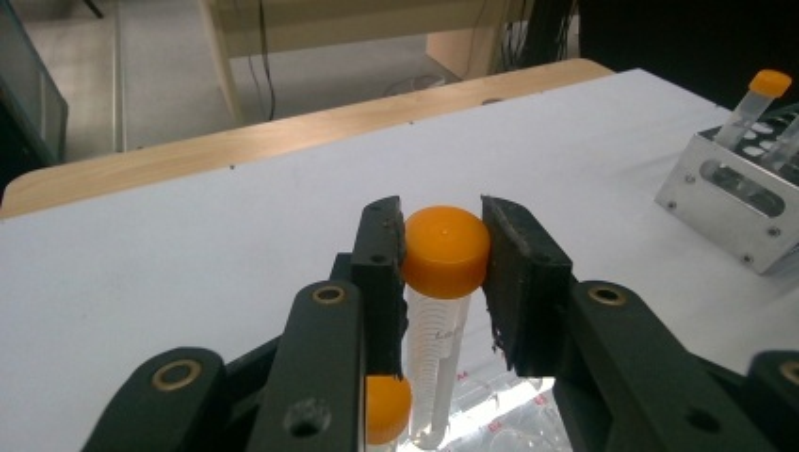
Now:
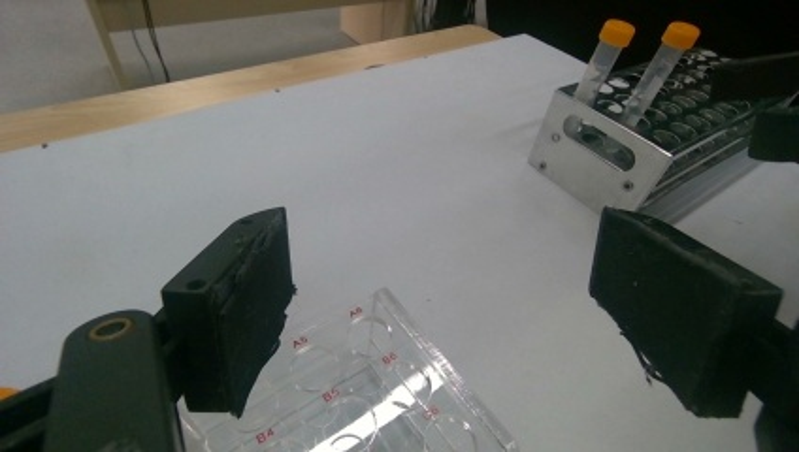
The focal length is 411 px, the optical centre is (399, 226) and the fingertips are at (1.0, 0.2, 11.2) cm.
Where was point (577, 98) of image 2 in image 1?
[717, 143]
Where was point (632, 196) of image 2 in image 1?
[777, 243]
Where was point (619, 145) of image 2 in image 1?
[760, 191]
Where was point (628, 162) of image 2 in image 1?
[772, 209]
